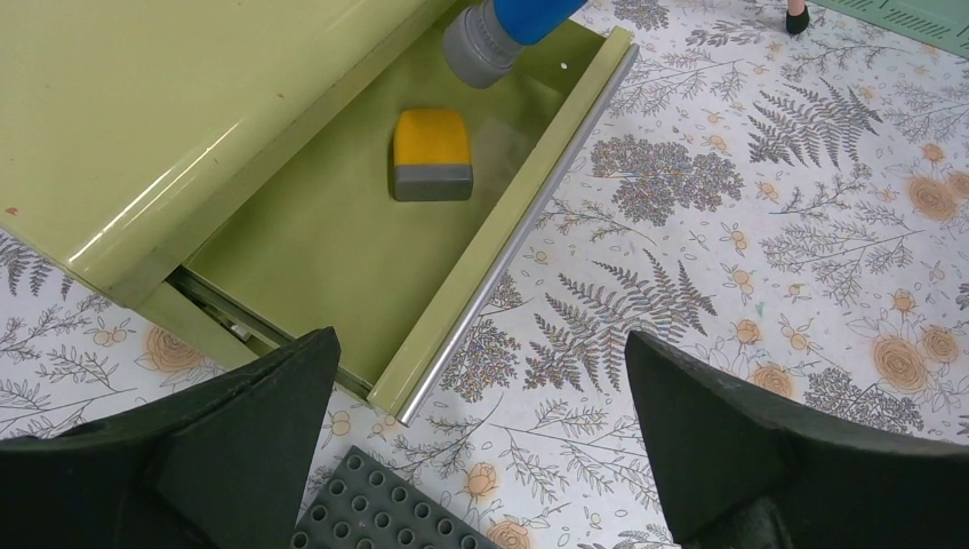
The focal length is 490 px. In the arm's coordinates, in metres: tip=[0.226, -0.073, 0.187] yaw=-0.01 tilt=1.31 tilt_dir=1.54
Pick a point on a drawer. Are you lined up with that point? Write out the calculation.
Drawer: pixel (365, 263)
Spot straight below the gripper: (455, 428)
Gap right in the image ≈ -0.055 m
Gap up in the image ≈ 0.072 m
Image right, in the arm's axes = (cos(yaw), sin(yaw)) = (cos(-0.01), sin(-0.01)) = (1.000, -0.010)
Image up, in the arm's axes = (-sin(yaw), cos(yaw)) = (0.010, 1.000)
Move = gap right × image right + gap up × image up = -0.055 × (1.000, -0.010) + 0.072 × (0.010, 1.000) = (-0.054, 0.073) m
Target = tip + move = (0.226, -0.073) + (-0.054, 0.073) = (0.172, 0.000) m
Length of the move = √((-0.054)² + 0.073²) = 0.091 m
Lined up (within 0.02 m)? 0.091 ≥ 0.02, so no
